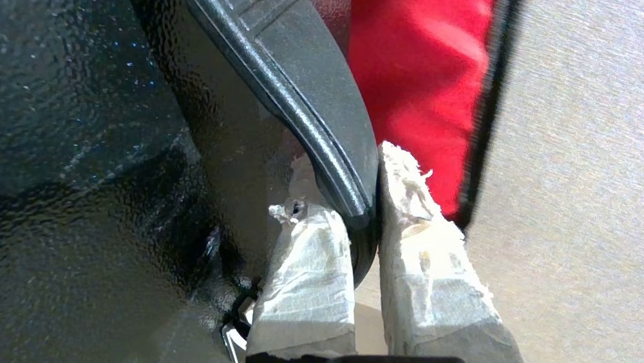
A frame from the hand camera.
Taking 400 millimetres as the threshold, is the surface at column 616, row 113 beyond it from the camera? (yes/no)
no
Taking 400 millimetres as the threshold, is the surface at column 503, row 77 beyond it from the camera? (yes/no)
no
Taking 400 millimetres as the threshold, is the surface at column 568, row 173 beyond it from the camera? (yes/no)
no
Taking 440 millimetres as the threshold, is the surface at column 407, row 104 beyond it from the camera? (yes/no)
no
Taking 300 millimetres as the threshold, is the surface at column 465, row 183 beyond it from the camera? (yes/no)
no
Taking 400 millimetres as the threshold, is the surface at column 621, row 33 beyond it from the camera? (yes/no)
no
